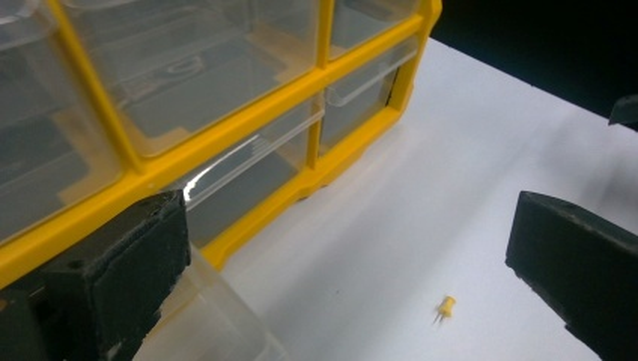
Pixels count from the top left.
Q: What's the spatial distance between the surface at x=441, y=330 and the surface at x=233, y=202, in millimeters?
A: approximately 167 mm
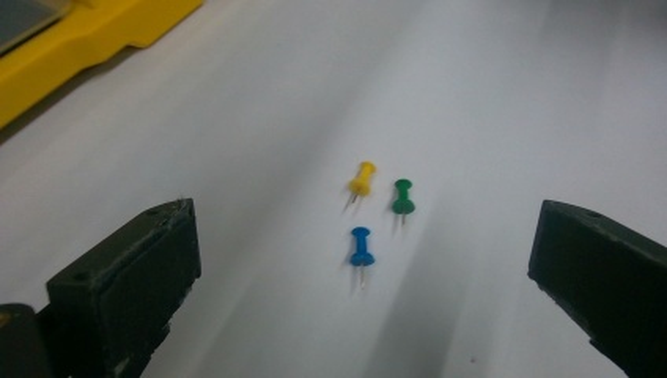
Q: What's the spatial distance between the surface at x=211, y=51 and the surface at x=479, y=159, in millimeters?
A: approximately 146 mm
